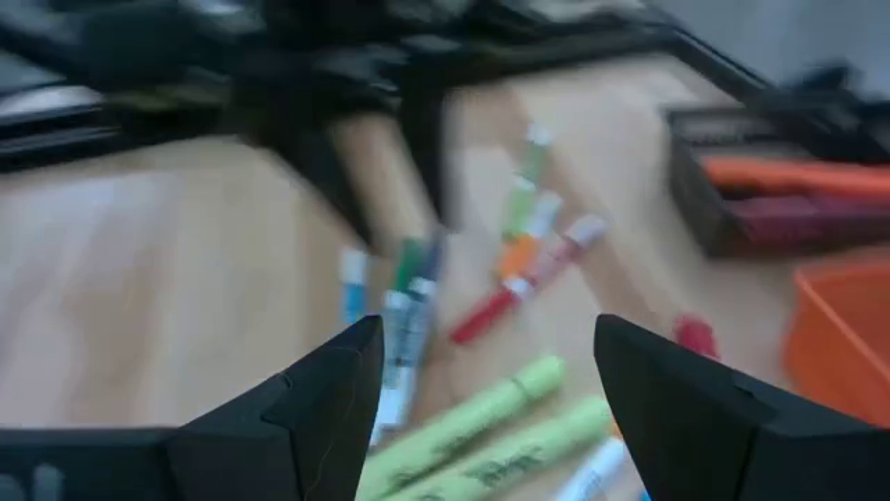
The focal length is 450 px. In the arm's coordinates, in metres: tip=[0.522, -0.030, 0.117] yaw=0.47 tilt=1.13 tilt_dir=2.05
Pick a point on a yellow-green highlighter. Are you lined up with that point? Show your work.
Yellow-green highlighter: at (406, 459)
Spot straight below the gripper: (478, 482)
Gap right in the image ≈ -0.032 m
Gap up in the image ≈ 0.010 m
Image right, in the arm's axes = (cos(yaw), sin(yaw)) = (cos(0.47), sin(0.47)) = (0.892, 0.453)
Image up, in the arm's axes = (-sin(yaw), cos(yaw)) = (-0.453, 0.892)
Move = gap right * image right + gap up * image up = -0.032 * (0.892, 0.453) + 0.010 * (-0.453, 0.892) = (-0.033, -0.006) m
Target = tip + move = (0.522, -0.030) + (-0.033, -0.006) = (0.489, -0.036) m
Length of the move = sqrt((-0.033)^2 + (-0.006)^2) = 0.034 m
Lined up (within 0.02 m)? 0.034 >= 0.02, so no
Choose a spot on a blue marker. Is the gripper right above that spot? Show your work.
Blue marker: at (353, 265)
Spot straight below the gripper: (478, 482)
Gap right in the image ≈ -0.075 m
Gap up in the image ≈ 0.136 m
Image right, in the arm's axes = (cos(yaw), sin(yaw)) = (cos(0.47), sin(0.47)) = (0.892, 0.453)
Image up, in the arm's axes = (-sin(yaw), cos(yaw)) = (-0.453, 0.892)
Move = gap right * image right + gap up * image up = -0.075 * (0.892, 0.453) + 0.136 * (-0.453, 0.892) = (-0.129, 0.087) m
Target = tip + move = (0.522, -0.030) + (-0.129, 0.087) = (0.393, 0.057) m
Length of the move = sqrt((-0.129)^2 + 0.087^2) = 0.156 m
Lined up (within 0.02 m)? 0.156 >= 0.02, so no
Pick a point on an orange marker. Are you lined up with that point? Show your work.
Orange marker: at (520, 252)
Spot straight below the gripper: (478, 482)
Gap right in the image ≈ 0.034 m
Gap up in the image ≈ 0.139 m
Image right, in the arm's axes = (cos(yaw), sin(yaw)) = (cos(0.47), sin(0.47)) = (0.892, 0.453)
Image up, in the arm's axes = (-sin(yaw), cos(yaw)) = (-0.453, 0.892)
Move = gap right * image right + gap up * image up = 0.034 * (0.892, 0.453) + 0.139 * (-0.453, 0.892) = (-0.033, 0.139) m
Target = tip + move = (0.522, -0.030) + (-0.033, 0.139) = (0.489, 0.109) m
Length of the move = sqrt((-0.033)^2 + 0.139^2) = 0.143 m
Lined up (within 0.02 m)? 0.143 >= 0.02, so no
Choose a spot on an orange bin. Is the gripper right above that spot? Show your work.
Orange bin: at (839, 340)
Spot straight below the gripper: (478, 482)
Gap right in the image ≈ 0.152 m
Gap up in the image ≈ 0.042 m
Image right, in the arm's axes = (cos(yaw), sin(yaw)) = (cos(0.47), sin(0.47)) = (0.892, 0.453)
Image up, in the arm's axes = (-sin(yaw), cos(yaw)) = (-0.453, 0.892)
Move = gap right * image right + gap up * image up = 0.152 * (0.892, 0.453) + 0.042 * (-0.453, 0.892) = (0.117, 0.106) m
Target = tip + move = (0.522, -0.030) + (0.117, 0.106) = (0.639, 0.076) m
Length of the move = sqrt(0.117^2 + 0.106^2) = 0.158 m
Lined up (within 0.02 m)? 0.158 >= 0.02, so no
